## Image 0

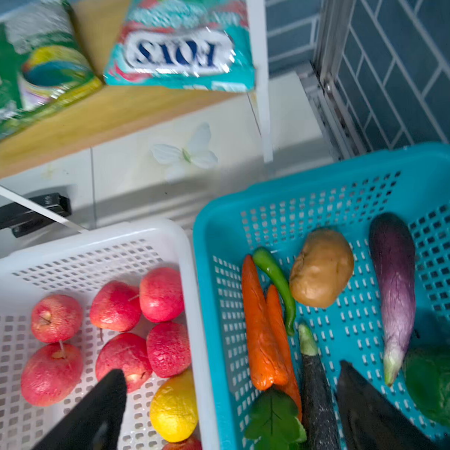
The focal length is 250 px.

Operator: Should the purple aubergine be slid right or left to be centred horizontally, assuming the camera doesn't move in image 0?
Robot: left
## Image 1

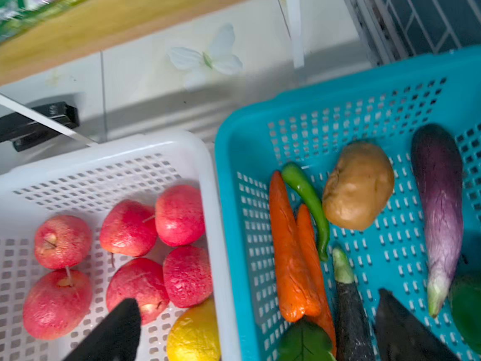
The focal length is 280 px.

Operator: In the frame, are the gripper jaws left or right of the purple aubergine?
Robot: left
